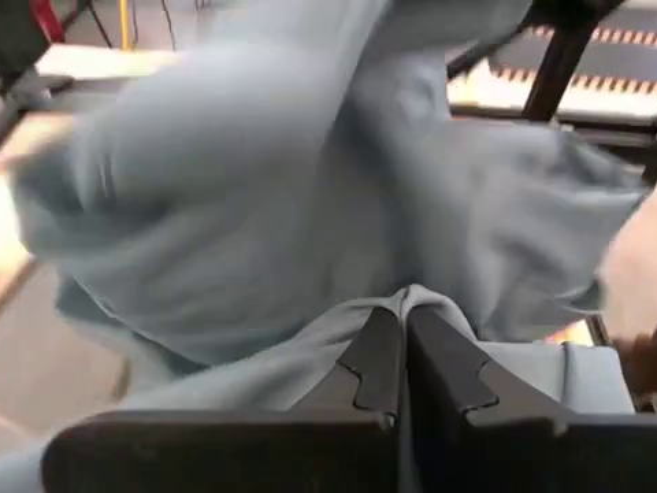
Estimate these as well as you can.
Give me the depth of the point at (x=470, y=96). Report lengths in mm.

I'd estimate 706 mm.

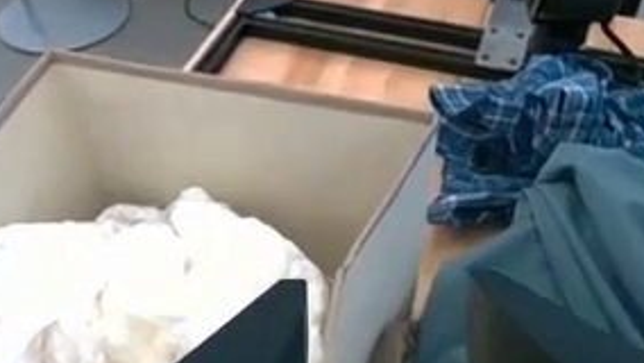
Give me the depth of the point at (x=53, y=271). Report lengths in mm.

I'd estimate 457 mm.

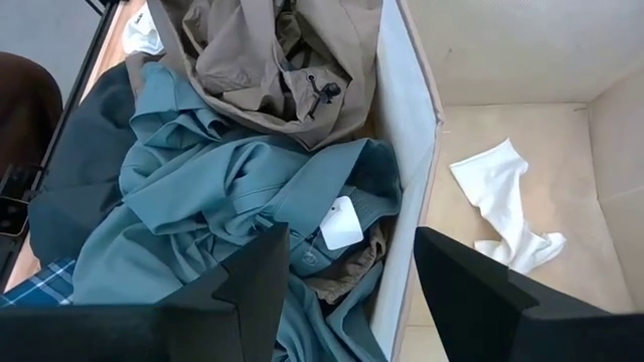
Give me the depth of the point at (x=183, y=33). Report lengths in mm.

I'd estimate 372 mm.

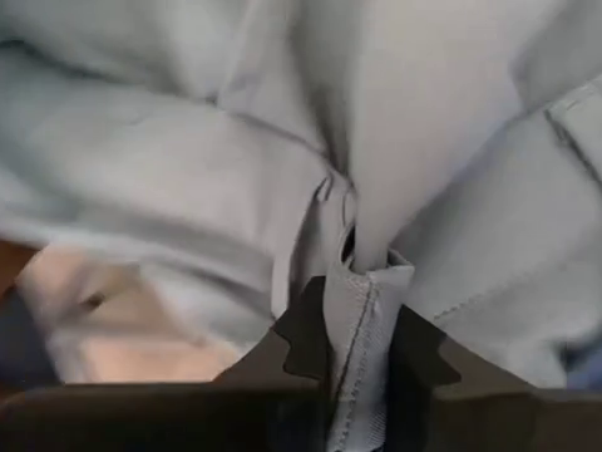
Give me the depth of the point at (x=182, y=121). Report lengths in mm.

I'd estimate 134 mm.

